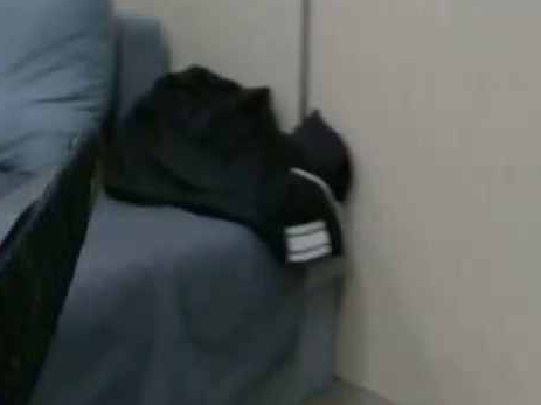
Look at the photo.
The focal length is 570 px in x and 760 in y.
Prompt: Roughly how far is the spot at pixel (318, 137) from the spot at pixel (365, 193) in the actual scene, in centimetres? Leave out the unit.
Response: 12.1

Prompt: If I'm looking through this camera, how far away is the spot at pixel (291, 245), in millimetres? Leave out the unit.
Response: 940

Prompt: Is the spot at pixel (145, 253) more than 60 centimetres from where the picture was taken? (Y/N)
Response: Y

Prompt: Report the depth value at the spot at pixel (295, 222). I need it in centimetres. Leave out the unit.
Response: 96.9

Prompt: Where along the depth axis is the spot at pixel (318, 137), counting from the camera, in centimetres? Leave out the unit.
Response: 109.9

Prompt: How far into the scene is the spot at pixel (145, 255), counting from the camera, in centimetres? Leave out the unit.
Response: 77.6

